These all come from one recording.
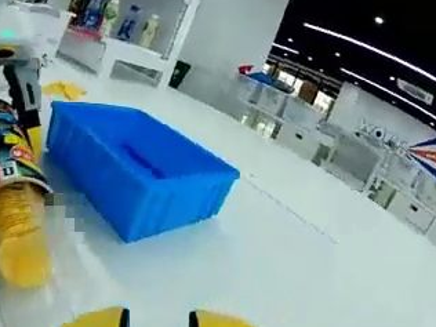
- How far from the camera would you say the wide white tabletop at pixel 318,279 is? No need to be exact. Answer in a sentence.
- I'd estimate 36 centimetres.
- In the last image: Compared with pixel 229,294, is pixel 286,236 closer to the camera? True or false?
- false
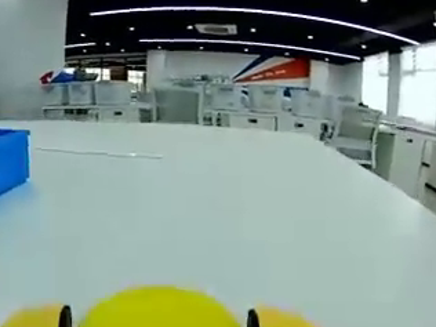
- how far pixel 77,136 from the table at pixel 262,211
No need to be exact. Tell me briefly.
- About 64 centimetres, straight-line.
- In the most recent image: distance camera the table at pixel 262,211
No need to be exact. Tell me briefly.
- Depth: 33 centimetres.
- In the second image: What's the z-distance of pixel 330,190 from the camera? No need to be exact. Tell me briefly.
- Roughly 43 centimetres from the viewpoint.
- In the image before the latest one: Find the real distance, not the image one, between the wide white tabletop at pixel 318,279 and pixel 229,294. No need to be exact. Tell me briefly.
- Estimated: 16 centimetres.
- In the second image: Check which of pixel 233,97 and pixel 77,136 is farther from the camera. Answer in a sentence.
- Pixel 233,97 is deeper.
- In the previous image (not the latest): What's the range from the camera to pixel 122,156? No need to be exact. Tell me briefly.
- 46 centimetres or so.
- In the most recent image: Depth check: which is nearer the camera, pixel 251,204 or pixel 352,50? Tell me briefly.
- Pixel 251,204, I think.
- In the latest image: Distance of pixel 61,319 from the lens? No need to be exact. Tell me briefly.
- Maybe 8 centimetres.
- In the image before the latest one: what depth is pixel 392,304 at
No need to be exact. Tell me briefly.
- About 37 centimetres.
